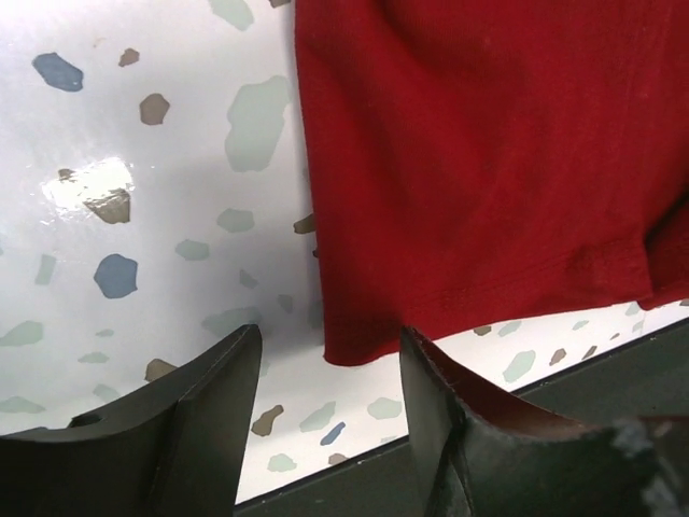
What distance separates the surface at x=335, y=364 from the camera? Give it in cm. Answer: 16.6 centimetres.
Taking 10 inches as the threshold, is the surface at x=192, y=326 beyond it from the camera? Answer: No.
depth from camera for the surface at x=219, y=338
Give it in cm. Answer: 14.8 centimetres.
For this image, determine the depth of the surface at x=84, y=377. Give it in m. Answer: 0.140 metres.
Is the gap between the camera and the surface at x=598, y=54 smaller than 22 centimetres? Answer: Yes.
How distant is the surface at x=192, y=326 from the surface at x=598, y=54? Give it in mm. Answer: 158 millimetres.
